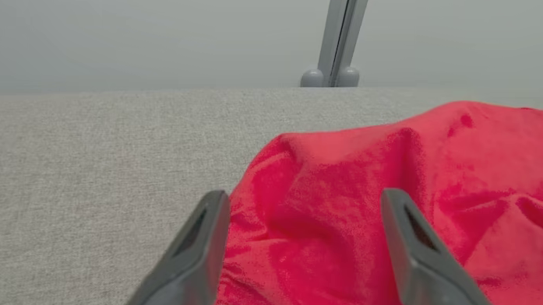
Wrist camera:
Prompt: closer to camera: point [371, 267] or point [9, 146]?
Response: point [371, 267]

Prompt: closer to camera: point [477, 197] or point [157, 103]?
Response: point [477, 197]

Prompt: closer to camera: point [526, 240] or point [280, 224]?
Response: point [526, 240]

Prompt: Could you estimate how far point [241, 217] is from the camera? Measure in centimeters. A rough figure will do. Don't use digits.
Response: sixteen centimetres

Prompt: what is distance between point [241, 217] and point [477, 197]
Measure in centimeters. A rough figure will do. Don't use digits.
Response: nine centimetres

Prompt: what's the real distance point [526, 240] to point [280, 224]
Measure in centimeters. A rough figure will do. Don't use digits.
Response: nine centimetres

